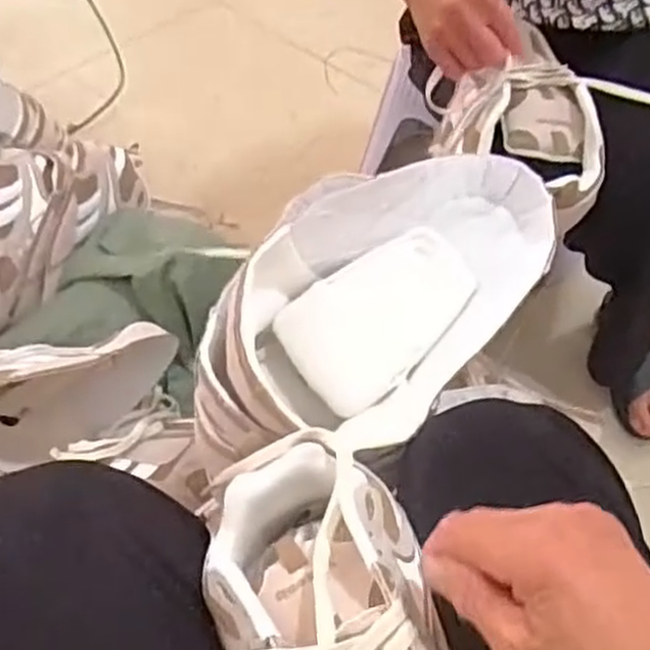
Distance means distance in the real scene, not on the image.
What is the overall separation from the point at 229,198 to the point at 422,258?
0.75 m

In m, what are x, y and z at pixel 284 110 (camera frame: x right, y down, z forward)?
(-0.069, -0.367, 1.380)

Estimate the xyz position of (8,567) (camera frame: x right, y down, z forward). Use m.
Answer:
(-0.146, 0.112, 0.360)

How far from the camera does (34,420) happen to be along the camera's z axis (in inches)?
33.48

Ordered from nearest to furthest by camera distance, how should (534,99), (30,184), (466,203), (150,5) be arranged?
(466,203) < (534,99) < (30,184) < (150,5)

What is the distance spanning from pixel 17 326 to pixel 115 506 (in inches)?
23.59

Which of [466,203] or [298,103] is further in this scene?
[298,103]

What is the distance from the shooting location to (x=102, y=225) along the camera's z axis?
0.98 metres

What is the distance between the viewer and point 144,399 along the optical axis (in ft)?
2.96

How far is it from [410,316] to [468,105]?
276 mm

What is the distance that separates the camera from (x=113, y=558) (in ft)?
1.24

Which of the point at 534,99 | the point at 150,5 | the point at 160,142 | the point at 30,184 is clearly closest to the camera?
the point at 534,99

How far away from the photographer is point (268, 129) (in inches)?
53.28

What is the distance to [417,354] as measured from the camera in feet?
1.73

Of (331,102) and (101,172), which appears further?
(331,102)

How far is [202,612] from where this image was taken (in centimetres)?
39.0

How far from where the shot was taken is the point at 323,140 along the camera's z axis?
4.385 ft

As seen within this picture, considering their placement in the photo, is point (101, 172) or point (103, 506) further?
point (101, 172)

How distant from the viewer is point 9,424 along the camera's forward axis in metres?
0.86

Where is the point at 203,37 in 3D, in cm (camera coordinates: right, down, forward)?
(-20.8, -49.5, 139.8)

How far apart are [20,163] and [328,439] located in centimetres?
69.5

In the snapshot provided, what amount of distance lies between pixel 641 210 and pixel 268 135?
74.4 cm

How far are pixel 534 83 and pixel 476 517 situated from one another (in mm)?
489
